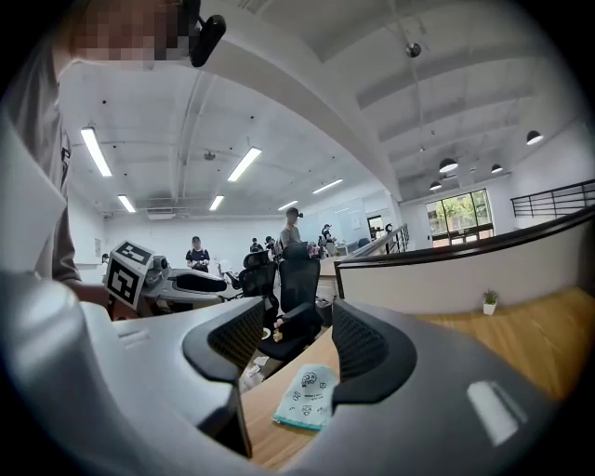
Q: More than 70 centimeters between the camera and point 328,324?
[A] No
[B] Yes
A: [B]
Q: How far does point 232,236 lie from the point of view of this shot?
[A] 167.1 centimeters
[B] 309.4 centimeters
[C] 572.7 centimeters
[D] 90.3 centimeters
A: [C]
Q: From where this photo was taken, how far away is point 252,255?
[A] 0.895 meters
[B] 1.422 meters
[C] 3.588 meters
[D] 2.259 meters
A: [B]
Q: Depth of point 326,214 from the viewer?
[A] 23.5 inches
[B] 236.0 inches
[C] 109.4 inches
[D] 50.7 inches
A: [B]
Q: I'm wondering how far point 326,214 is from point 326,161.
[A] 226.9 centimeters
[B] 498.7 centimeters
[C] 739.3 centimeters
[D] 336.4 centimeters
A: [A]
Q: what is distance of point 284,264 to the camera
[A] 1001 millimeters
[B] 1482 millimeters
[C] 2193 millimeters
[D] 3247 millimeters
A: [B]
